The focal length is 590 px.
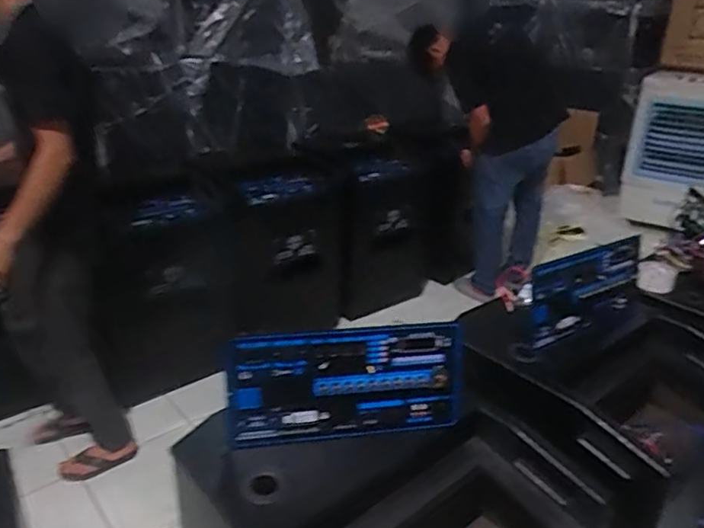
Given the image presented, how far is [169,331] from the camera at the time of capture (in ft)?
6.70

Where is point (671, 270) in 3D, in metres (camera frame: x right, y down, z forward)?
(0.795, 0.017, 1.486)

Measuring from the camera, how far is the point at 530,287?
117.9 centimetres

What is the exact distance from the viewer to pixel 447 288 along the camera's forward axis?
9.421 ft

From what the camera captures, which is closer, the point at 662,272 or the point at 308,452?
the point at 308,452

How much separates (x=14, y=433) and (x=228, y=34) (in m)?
1.65

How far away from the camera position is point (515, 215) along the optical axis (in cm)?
281.0

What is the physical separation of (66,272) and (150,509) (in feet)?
2.34

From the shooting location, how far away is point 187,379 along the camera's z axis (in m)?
2.14

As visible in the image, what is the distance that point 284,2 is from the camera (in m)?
2.28

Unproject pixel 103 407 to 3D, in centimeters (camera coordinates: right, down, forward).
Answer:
(-86.2, 49.6, 205.2)

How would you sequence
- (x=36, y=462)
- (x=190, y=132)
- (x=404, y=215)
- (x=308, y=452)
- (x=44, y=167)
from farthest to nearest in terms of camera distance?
(x=404, y=215) → (x=190, y=132) → (x=36, y=462) → (x=44, y=167) → (x=308, y=452)

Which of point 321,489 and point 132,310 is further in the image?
point 132,310

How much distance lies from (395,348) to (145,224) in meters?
1.31

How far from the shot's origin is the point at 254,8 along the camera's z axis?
2.39 meters

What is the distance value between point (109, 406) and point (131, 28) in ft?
4.23

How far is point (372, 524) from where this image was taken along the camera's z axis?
883 mm

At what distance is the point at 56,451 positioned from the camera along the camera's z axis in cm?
187.7

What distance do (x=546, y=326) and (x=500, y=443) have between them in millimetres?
280

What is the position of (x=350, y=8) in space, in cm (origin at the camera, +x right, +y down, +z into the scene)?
(-0.9, -118.2, 274.7)

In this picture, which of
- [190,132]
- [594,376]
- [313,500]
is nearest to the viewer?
[313,500]

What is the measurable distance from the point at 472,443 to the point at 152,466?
1184mm

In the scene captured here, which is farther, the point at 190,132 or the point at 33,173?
the point at 190,132
